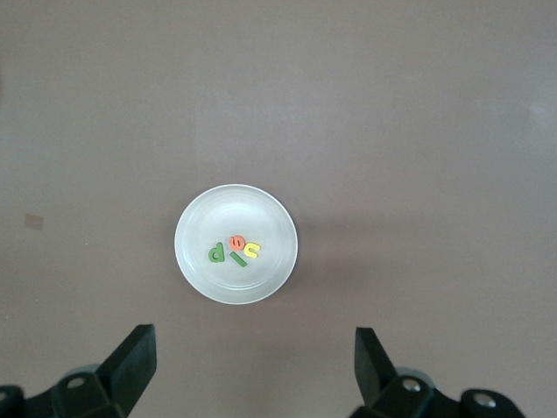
From the lens, pixel column 232, row 223 is about 56cm away.
From the lens, pixel column 353, row 151 is about 55cm away.
Pixel column 26, row 268 appears at a camera distance of 58cm.
Seen from the camera, pixel column 245, row 151 lies at a depth of 55cm.
The camera is separated from pixel column 402, row 309 by 58cm.
